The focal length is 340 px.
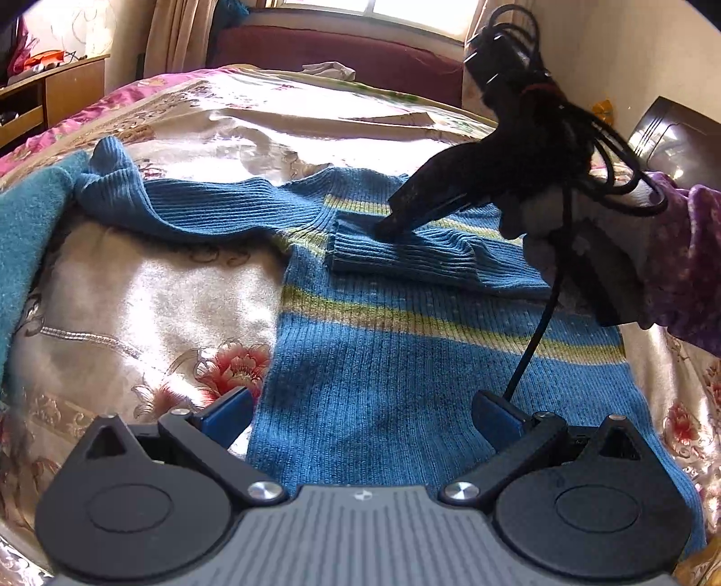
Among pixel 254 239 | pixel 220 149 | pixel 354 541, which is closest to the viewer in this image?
pixel 354 541

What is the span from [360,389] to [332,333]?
0.134 feet

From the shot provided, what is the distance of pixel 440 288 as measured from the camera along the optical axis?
10.30 inches

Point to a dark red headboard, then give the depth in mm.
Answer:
(343, 49), 1561 mm

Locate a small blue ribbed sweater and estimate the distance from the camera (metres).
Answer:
(406, 351), 0.209 metres

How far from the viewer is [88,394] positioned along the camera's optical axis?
131 millimetres

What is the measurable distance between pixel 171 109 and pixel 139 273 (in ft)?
1.753

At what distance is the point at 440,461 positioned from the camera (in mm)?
156

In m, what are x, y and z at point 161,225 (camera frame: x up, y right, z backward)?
(0.066, -0.152, -0.216)

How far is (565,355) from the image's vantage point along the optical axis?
0.244 metres

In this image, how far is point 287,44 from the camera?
1.546 metres

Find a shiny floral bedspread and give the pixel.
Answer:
(148, 293)

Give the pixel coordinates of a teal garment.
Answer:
(26, 235)

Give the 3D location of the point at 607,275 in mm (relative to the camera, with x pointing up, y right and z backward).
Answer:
(21, 138, -151)

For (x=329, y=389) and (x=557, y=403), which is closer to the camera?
(x=329, y=389)

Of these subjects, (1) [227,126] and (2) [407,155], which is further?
(2) [407,155]

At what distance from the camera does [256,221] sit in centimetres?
26.0

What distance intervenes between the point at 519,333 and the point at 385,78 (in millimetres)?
1970

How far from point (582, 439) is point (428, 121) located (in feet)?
2.978

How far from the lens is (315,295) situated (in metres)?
0.229

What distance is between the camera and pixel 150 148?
0.320 m
